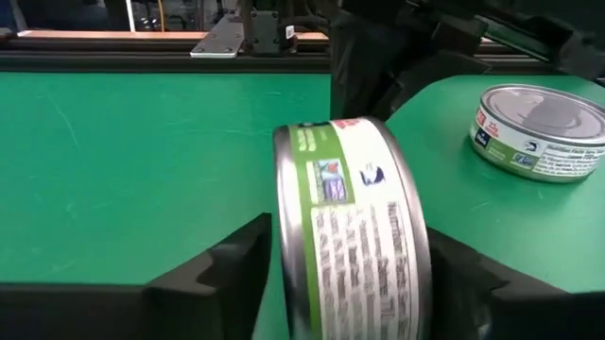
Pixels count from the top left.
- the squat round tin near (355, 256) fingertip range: 4.0 cm
